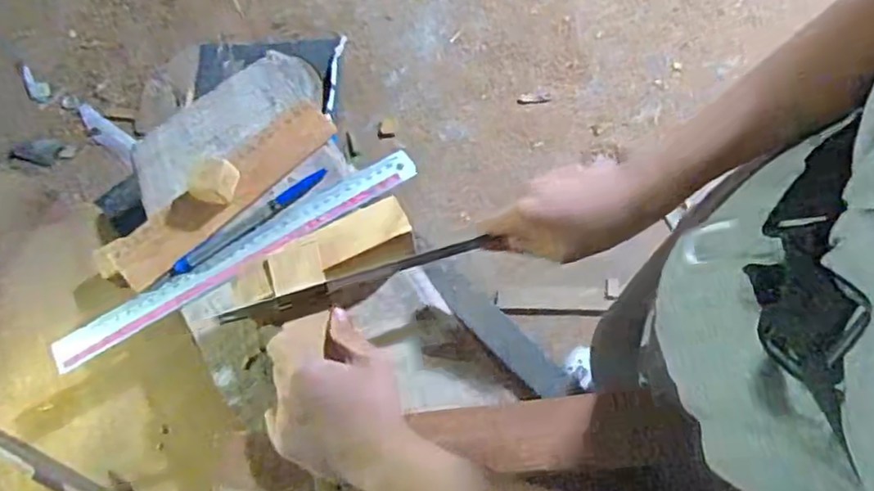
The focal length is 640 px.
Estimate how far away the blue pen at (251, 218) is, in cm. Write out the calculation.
Edges: (169, 274), (327, 170)
True span across the line of sight: about 15.7 cm
Span in pixels = sqrt((327 - 169)^2 + (274 - 170)^2) = 189 px
Distance from the camera = focal length * true span / span in pixels = 640 * 15.7 / 189 = 53.2 cm
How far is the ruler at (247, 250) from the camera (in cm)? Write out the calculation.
Edges: (54, 358), (411, 158)
True span across the line of sight: about 33.8 cm
Span in pixels = sqrt((411 - 54)^2 + (358 - 158)^2) = 409 px
Distance from the camera = focal length * true span / span in pixels = 640 * 33.8 / 409 = 52.9 cm
